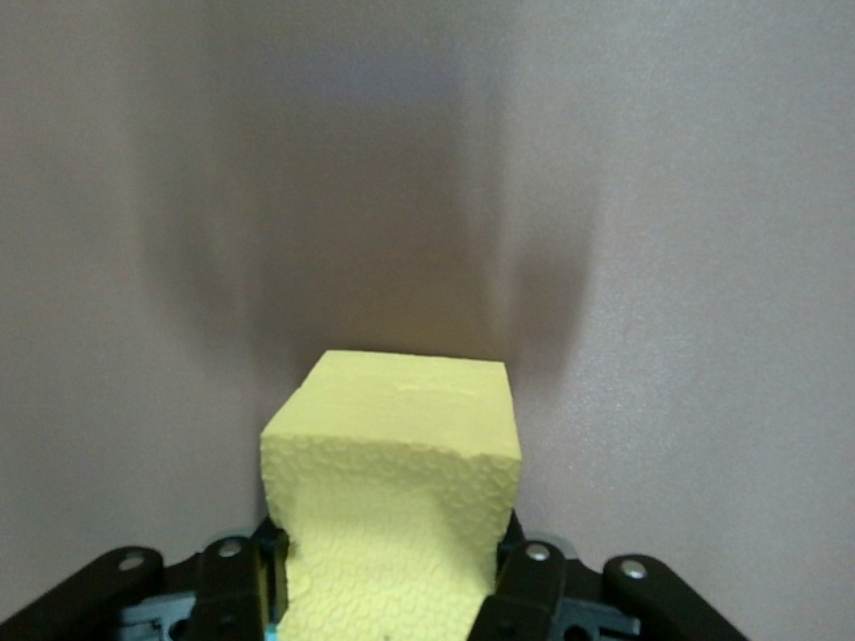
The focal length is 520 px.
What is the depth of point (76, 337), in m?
0.191
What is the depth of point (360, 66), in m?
0.149
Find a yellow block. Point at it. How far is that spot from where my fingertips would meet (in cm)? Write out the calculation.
Where the fingertips would meet: at (399, 521), depth: about 16.4 cm
Yellow block: at (390, 454), depth: about 11.3 cm
Ahead = object depth - fingertip depth = 11.3 - 16.4 = -5.1 cm
Right of the fingertips: about 0.1 cm
Down from the fingertips: about -3.4 cm
Distance = sqrt(ahead^2 + right^2 + down^2) = sqrt((-5.1)^2 + 0.1^2 + (-3.4)^2) = 6.1 cm
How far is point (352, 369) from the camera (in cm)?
15.3
